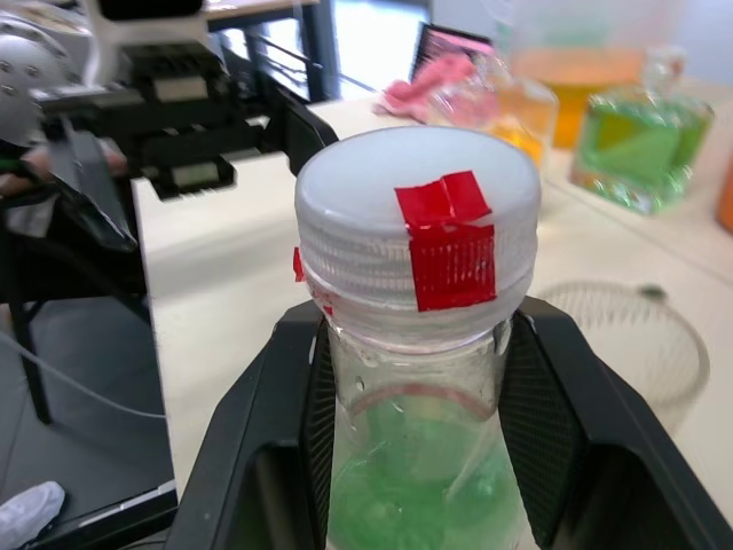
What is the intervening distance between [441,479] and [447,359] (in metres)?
0.04

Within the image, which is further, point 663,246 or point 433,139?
point 663,246

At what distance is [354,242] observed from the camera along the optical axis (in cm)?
6.1

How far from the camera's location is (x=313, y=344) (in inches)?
2.80

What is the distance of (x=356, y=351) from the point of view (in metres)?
0.07

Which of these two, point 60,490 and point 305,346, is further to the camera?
point 60,490

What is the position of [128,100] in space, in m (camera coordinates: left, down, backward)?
(0.088, -0.063, -0.165)

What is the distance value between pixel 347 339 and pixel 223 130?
14.8 centimetres

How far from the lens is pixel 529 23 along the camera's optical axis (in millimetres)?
466

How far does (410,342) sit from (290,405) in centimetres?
2.0

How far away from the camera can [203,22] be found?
0.19m

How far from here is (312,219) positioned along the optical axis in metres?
0.06

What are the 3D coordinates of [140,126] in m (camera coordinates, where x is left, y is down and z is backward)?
(0.086, -0.055, -0.170)

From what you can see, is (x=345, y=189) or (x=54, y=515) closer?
(x=345, y=189)

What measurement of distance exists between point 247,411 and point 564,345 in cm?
4.8

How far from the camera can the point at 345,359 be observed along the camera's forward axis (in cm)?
7.7

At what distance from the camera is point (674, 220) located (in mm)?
401

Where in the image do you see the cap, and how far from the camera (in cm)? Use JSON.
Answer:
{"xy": [418, 229], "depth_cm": 5.7}
